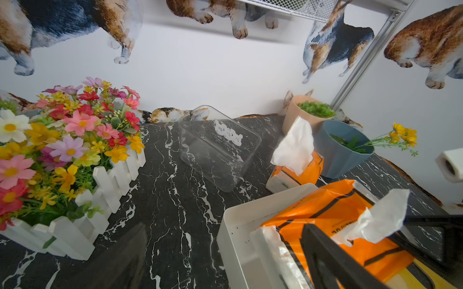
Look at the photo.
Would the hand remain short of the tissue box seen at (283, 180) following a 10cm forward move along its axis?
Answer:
Yes
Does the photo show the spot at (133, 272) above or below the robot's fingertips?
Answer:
In the photo, the spot at (133, 272) is below the robot's fingertips.
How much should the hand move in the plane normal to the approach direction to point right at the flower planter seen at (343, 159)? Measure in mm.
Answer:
The gripper should go 303mm to the right and 139mm down.
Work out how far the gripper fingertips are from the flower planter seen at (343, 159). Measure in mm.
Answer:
I estimate 443mm.
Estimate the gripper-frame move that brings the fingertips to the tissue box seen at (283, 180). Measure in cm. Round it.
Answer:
Measured from the fingertips in gripper coordinates, the tissue box seen at (283, 180) lies 13cm to the right, 16cm down and 24cm forward.
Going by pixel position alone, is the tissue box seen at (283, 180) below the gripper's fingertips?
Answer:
No.
